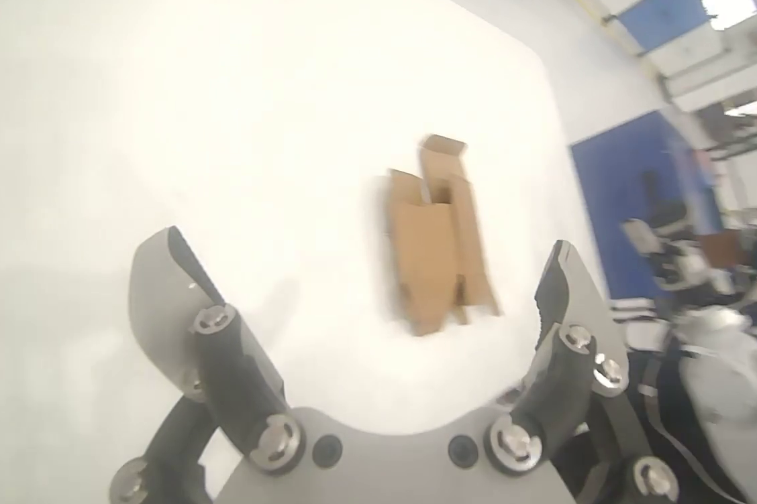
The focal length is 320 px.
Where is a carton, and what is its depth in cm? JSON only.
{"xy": [437, 251], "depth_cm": 33.3}
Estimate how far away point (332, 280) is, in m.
0.285
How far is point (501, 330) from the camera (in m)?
0.411
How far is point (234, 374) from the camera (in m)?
0.068
